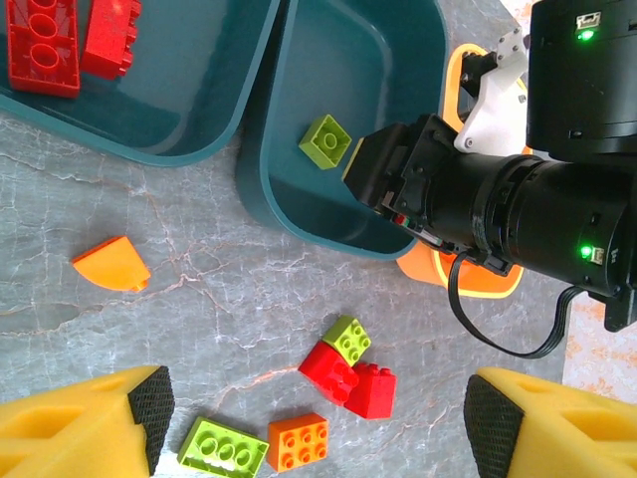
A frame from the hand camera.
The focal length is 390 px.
Horizontal side of the orange lego at (113, 266) where the fingertips appear: right
For the orange lego at (113, 266) to get to the green lego at (325, 143), it must be dragged across the image to the right.
To place the orange lego at (113, 266) at the red lego at (325, 368), the robot would have to move it horizontally to the right in the image.
